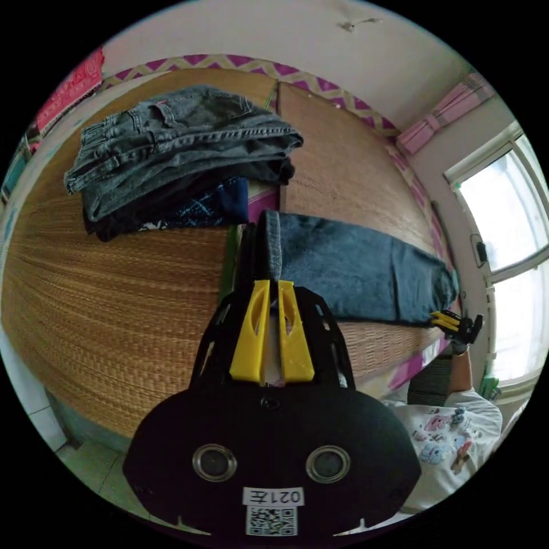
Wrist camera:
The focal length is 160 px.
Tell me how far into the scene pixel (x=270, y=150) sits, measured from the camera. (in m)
0.209 meters
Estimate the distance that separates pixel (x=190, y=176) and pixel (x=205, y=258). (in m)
0.113 meters
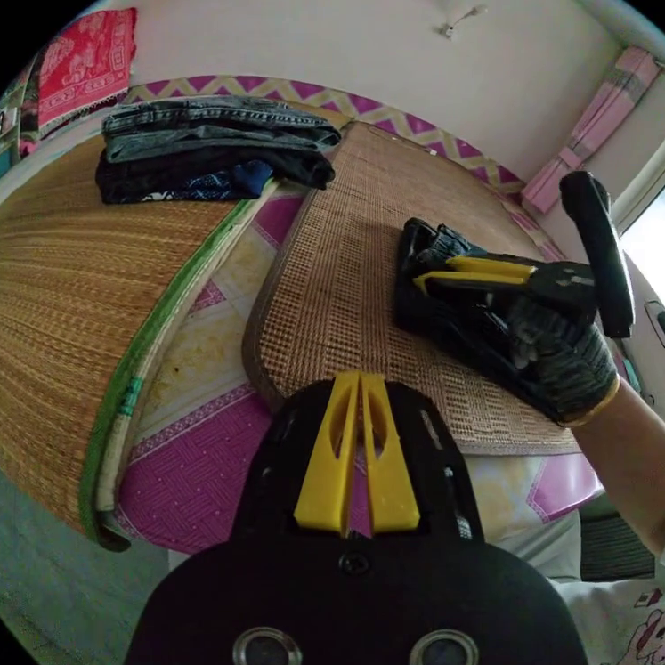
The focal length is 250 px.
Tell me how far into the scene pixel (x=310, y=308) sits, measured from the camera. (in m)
0.240 meters
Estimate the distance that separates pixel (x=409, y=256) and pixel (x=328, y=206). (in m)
0.159 meters
